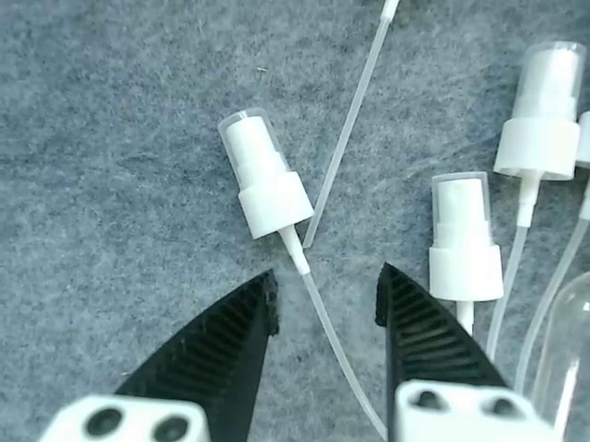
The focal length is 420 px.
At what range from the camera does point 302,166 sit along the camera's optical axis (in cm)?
15.0

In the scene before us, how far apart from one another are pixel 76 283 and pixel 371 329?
0.113 metres

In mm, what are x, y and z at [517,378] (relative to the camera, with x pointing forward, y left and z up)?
(153, -82, -58)

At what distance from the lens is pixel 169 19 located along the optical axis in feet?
0.486

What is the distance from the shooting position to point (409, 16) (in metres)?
0.144

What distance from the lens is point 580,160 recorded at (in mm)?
132

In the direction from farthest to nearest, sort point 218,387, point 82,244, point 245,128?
point 82,244 > point 245,128 > point 218,387

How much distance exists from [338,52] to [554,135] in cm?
7.4

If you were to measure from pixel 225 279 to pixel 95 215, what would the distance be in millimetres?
54

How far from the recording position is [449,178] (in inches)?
5.76

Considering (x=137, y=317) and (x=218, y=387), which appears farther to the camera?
(x=137, y=317)

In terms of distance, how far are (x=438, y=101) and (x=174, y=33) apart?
0.096m

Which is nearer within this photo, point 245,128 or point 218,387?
point 218,387

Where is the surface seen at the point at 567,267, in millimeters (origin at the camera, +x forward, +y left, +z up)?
(148, -97, -17)

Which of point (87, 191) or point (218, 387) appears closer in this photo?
point (218, 387)

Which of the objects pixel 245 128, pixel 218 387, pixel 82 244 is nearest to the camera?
pixel 218 387

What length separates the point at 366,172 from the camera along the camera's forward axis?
0.490ft

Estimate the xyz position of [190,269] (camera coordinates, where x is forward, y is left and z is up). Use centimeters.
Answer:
(15.6, 3.9, -1.8)

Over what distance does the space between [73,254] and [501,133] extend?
0.521 ft

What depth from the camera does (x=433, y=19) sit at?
144 mm

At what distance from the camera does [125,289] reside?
0.158 metres

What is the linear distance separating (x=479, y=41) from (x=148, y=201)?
0.130m

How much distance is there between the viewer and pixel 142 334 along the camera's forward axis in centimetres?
15.9
